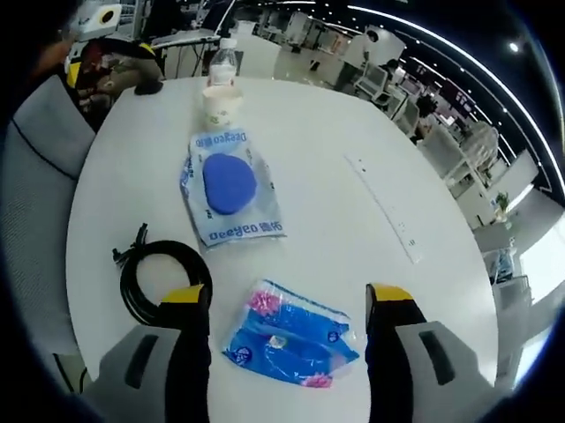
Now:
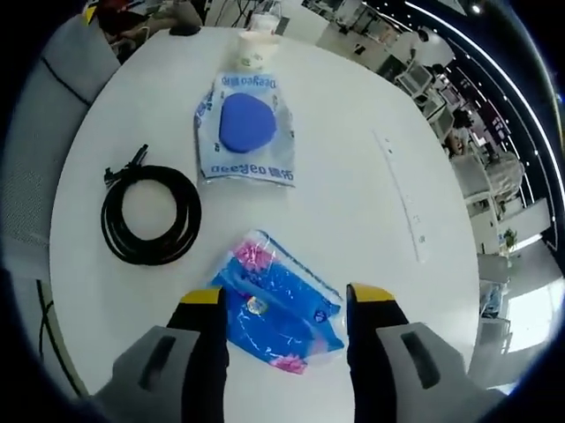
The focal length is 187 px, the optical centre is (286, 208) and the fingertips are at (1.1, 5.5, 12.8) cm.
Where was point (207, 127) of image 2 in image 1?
[195, 195]
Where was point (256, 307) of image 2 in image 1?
[277, 343]
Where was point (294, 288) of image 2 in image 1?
[305, 320]
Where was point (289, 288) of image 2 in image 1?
[300, 321]
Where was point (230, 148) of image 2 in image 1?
[221, 212]
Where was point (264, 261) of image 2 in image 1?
[274, 304]
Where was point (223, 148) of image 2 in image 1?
[215, 214]
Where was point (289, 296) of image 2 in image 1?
[302, 328]
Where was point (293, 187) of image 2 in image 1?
[285, 236]
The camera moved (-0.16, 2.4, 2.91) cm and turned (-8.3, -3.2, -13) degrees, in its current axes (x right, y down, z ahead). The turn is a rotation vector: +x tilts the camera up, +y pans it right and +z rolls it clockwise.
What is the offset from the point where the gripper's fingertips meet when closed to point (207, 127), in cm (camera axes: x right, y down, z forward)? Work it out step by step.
In image 1: (195, 195)
Lens distortion: too large to triangulate
Depth ≈ 20.6 cm
Right of the camera ≈ -9.9 cm
Down from the camera ≈ -10.2 cm
From the fingertips = (right, down, depth) - fingertips = (-9.9, -10.2, 20.6) - (1.1, 5.5, 12.8) = (-11.0, -15.7, 7.8) cm
Would closing now pinch that exact spot? no
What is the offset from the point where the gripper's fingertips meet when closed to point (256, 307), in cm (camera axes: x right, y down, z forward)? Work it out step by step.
In image 1: (277, 343)
Lens distortion: too large to triangulate
Depth ≈ 13.5 cm
Right of the camera ≈ -2.4 cm
Down from the camera ≈ 8.1 cm
From the fingertips = (right, down, depth) - fingertips = (-2.4, 8.1, 13.5) - (1.1, 5.5, 12.8) = (-3.5, 2.6, 0.7) cm
Would closing now pinch that exact spot? no
